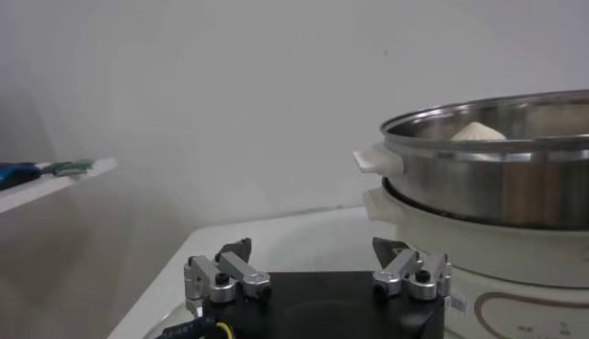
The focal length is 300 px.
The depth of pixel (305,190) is 28 in.
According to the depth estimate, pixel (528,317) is 10 in from the camera.
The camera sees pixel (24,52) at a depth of 25 in.
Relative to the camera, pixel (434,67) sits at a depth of 24 in.
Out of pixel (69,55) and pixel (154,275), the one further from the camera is pixel (154,275).
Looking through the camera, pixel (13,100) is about 27 in away.
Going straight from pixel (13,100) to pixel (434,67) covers 36 in.
